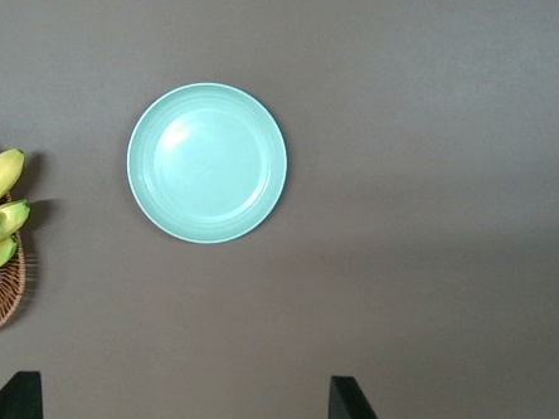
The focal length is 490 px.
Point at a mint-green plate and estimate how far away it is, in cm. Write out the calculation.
Location: (205, 162)
Opposite edges: (127, 162), (286, 162)
Apparent span = 286 - 127 = 159 px
Actual span: about 19.8 cm
Distance from the camera = focal length * actual span / apparent span = 490 * 19.8 / 159 = 61.0 cm
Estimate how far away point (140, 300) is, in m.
0.66
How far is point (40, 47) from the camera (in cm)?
61.1
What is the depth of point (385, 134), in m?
0.62
